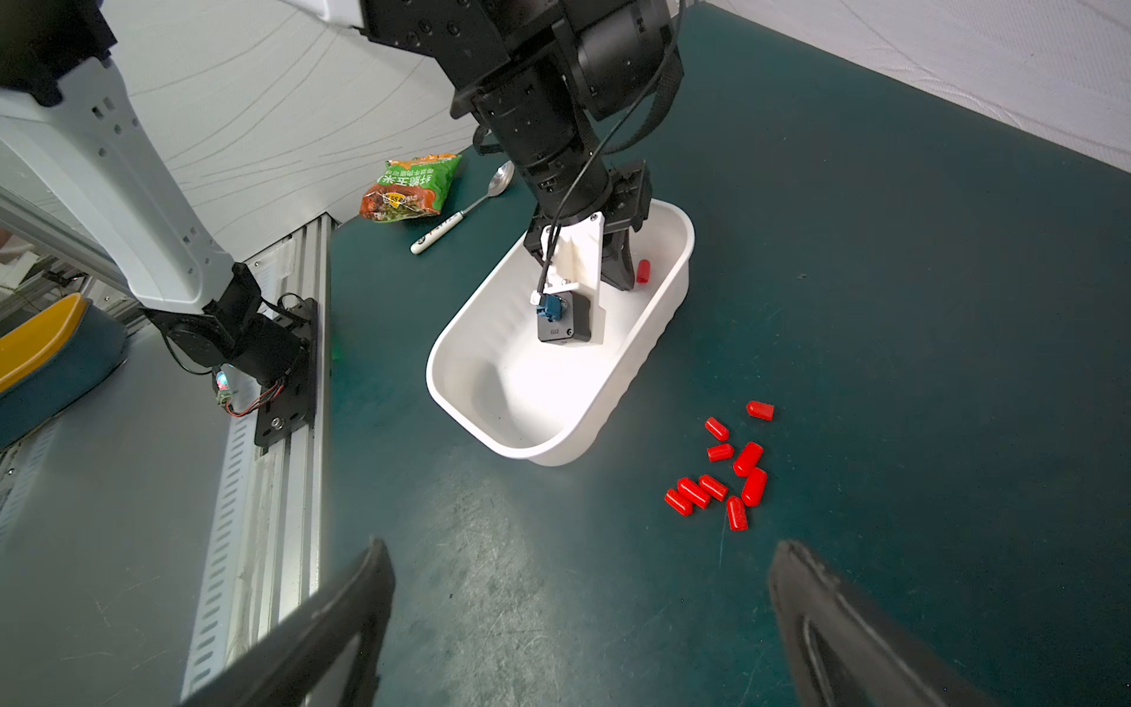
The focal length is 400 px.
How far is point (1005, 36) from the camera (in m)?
0.367
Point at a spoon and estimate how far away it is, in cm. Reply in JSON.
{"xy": [426, 241], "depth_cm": 56.3}
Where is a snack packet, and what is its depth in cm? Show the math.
Pixel: (410, 192)
Opposite edges: (364, 194), (450, 183)
Size in the image = √((450 - 364)² + (194 - 183)²) = 87 px
Actual size ≈ 12.8 cm
Distance from the camera = focal length · actual size / size in the image = 400 · 12.8 / 87 = 58.9 cm
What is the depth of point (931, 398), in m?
0.285
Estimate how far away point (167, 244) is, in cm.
33.8
